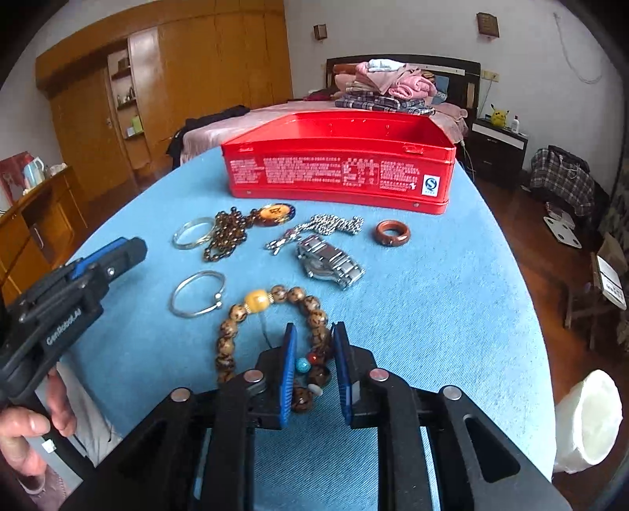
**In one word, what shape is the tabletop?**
Round

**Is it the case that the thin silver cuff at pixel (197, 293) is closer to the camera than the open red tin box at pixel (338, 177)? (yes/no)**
Yes.

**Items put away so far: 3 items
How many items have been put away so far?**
3 items

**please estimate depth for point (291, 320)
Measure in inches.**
5.5 inches.

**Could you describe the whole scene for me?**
A round table with a blue cover stands in a bedroom, holding a red container and a scattering of bracelets, a metal watch and other jewelry. Behind it are a bed piled with folded fabrics, a wooden wardrobe and a dark nightstand. Black gripper jaws with blue tips reach in from the bottom, and a hand shows at the left edge.

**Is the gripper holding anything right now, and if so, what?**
It doesn't appear to hold anything

